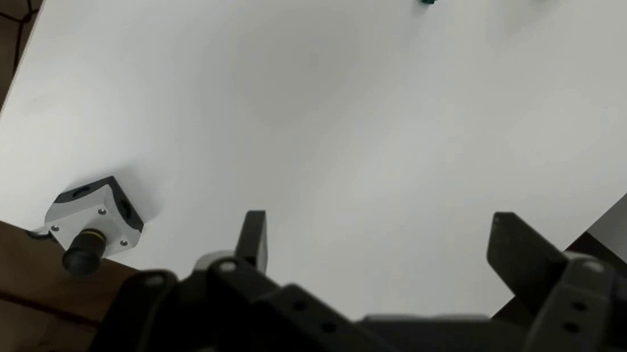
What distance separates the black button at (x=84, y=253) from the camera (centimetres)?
44.1 centimetres

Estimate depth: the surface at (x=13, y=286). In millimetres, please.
1437 millimetres

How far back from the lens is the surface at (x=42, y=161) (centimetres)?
48.5 centimetres

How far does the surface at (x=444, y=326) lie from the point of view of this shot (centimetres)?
9.5 centimetres

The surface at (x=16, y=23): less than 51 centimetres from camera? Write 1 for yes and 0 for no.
0

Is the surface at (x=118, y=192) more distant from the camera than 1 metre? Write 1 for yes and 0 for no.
0

